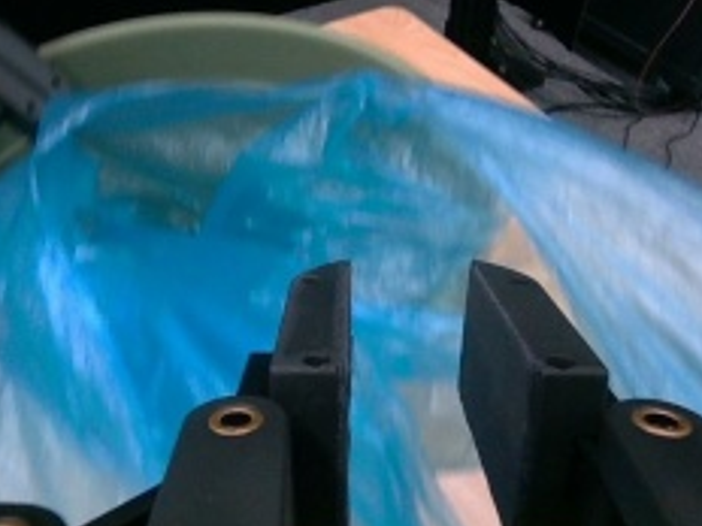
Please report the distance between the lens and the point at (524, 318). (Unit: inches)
3.4 in
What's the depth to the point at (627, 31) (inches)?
61.5 in
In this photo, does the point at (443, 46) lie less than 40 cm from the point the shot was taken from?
No
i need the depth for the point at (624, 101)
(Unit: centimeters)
163.3 cm
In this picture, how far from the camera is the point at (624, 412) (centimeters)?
7.1 cm
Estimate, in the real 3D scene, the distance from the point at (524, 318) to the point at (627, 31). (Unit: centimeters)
169.3 cm
